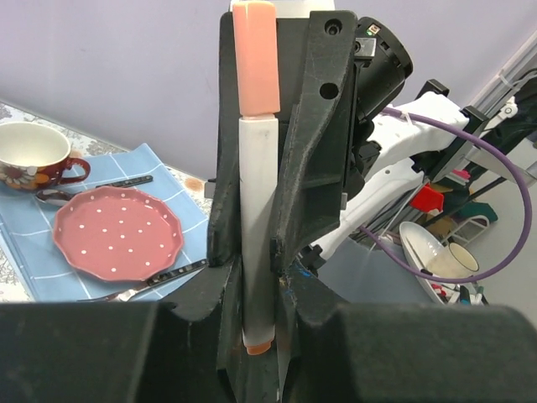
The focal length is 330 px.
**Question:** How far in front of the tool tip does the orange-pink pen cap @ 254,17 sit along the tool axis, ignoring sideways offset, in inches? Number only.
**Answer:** 0.7

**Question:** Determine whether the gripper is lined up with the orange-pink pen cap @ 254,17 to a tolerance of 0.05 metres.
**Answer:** No.

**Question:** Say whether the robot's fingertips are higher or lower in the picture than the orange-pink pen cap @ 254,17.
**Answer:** Lower.

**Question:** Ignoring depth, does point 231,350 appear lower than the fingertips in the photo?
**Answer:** Yes.

